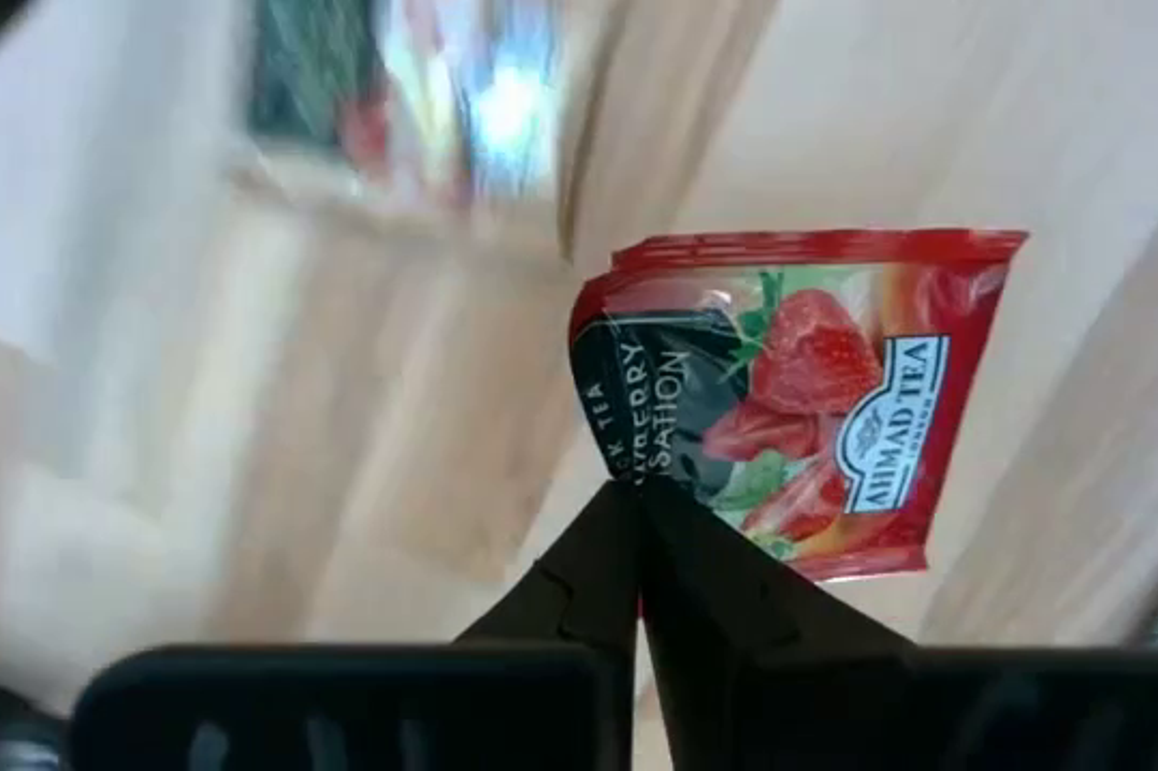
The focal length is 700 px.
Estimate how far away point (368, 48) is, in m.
0.141
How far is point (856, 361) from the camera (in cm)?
10.7
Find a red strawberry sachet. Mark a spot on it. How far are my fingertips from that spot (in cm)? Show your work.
Where the fingertips would meet: at (642, 512), depth ≈ 11.0 cm
Red strawberry sachet: at (776, 351), depth ≈ 10.4 cm
Forward = object depth − fingertip depth = 10.4 − 11.0 = -0.6 cm
Right of the fingertips ≈ 2.0 cm
Down from the fingertips ≈ -2.5 cm
Straight-line distance = √(forward² + right² + down²) = √((-0.6)² + 2.0² + (-2.5)²) = 3.3 cm
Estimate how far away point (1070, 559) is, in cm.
15.6
